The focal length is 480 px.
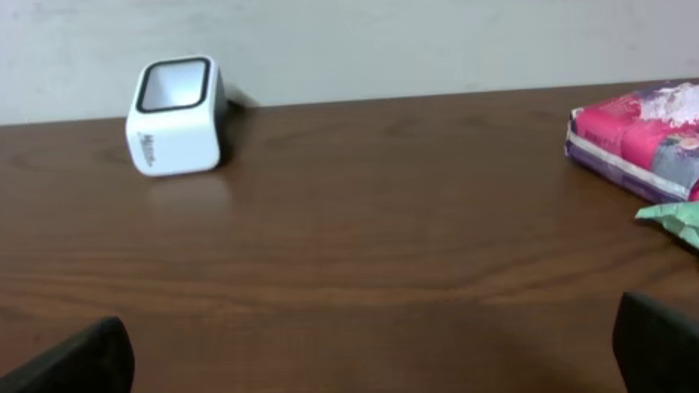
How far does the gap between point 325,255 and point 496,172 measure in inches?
7.28

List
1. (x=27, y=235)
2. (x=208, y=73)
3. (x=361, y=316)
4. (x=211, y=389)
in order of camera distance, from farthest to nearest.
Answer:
1. (x=208, y=73)
2. (x=27, y=235)
3. (x=361, y=316)
4. (x=211, y=389)

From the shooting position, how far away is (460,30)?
0.555m

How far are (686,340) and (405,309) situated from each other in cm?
25.1

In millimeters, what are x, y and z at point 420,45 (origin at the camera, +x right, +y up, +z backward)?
(85, 181, -566)

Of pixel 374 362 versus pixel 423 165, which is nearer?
pixel 374 362

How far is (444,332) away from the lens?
0.300 m

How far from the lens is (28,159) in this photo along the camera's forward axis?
21.91 inches

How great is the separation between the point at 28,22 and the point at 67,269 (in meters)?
0.358

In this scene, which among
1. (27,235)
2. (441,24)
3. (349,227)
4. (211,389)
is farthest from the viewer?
(441,24)

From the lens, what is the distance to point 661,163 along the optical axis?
0.356m

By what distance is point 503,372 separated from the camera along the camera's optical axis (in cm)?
27.3

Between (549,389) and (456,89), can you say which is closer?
(549,389)

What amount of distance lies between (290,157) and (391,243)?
0.177 metres

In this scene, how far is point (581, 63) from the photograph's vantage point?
57.3 centimetres

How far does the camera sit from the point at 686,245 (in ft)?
1.120

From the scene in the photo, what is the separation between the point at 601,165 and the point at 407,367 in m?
0.254

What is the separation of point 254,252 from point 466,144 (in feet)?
0.807

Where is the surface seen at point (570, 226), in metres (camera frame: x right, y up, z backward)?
(0.172, -0.023, -0.371)

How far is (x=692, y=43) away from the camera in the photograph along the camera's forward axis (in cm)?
55.5

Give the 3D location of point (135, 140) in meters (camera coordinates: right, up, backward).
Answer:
(-0.207, 0.055, -0.466)

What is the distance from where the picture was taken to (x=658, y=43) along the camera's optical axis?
55.7 cm

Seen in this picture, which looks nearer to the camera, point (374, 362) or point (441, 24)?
point (374, 362)
